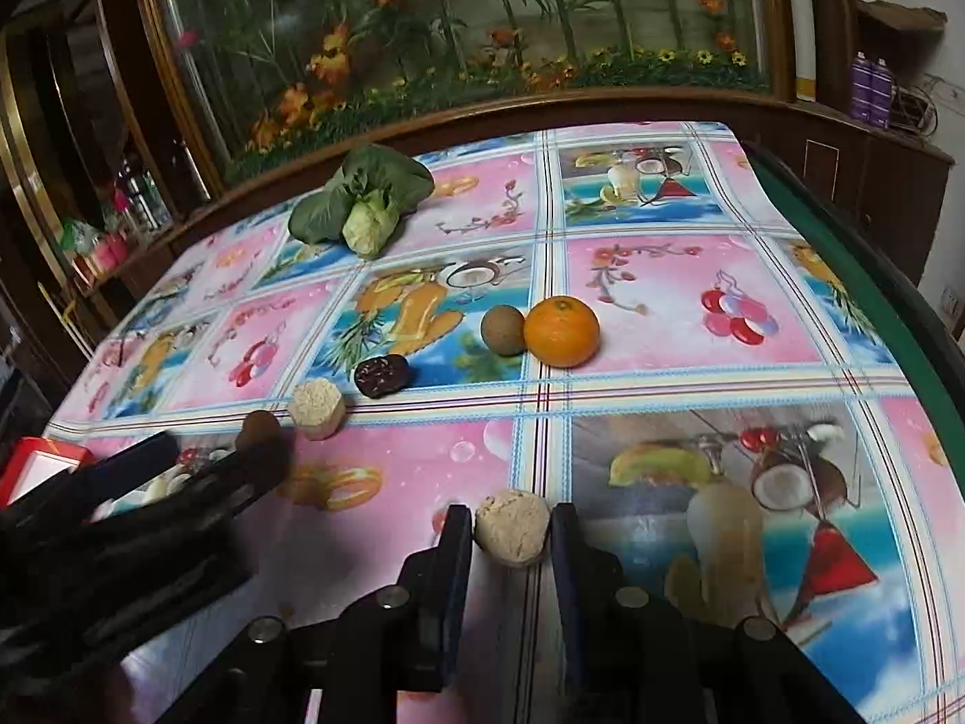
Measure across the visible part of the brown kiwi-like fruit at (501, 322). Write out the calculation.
Physical size ~ 2.3 cm
Endpoints: (501, 304), (503, 356)
Size in the image = sqrt((503 - 501)**2 + (356 - 304)**2) = 52 px
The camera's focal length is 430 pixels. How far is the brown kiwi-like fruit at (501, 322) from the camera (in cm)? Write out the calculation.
Distance from the camera = focal length * physical size / size in the image = 430 * 2.3 / 52 = 19.0 cm
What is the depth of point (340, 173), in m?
0.305
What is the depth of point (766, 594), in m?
0.103
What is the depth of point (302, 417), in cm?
17.2
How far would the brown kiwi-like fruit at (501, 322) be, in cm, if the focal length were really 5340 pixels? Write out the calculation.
Distance from the camera = focal length * physical size / size in the image = 5340 * 2.3 / 52 = 236.2 cm
